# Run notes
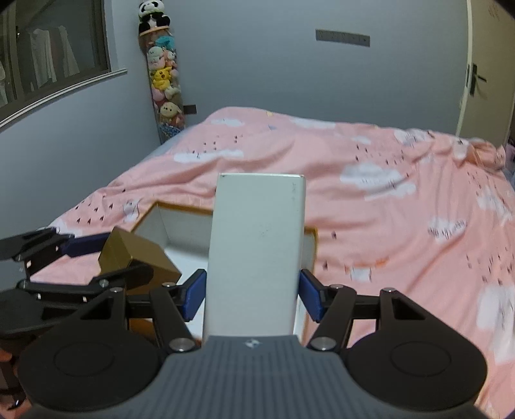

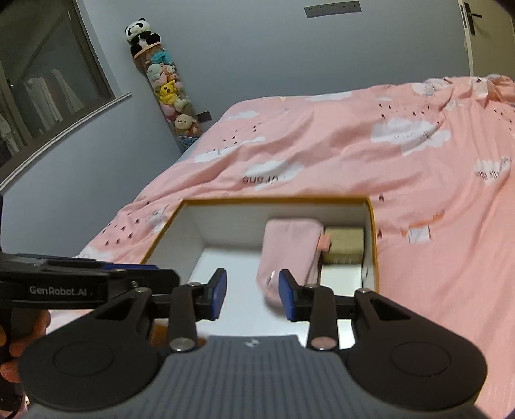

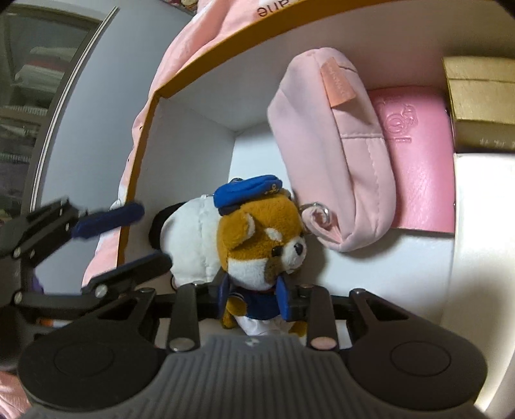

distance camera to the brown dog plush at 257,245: 12.1 centimetres
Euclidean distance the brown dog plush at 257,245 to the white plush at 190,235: 7.3 centimetres
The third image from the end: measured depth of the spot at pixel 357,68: 144.8 centimetres
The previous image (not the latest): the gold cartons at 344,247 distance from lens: 31.1 centimetres
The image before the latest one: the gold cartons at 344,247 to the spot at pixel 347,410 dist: 29.7 centimetres
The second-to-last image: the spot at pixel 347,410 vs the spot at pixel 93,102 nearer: the spot at pixel 347,410
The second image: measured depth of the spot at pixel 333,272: 31.9 centimetres
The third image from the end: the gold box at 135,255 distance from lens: 18.0 centimetres
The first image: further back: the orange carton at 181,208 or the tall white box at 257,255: the orange carton
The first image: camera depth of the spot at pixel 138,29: 140.7 centimetres
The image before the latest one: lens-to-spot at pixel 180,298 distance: 8.4 centimetres
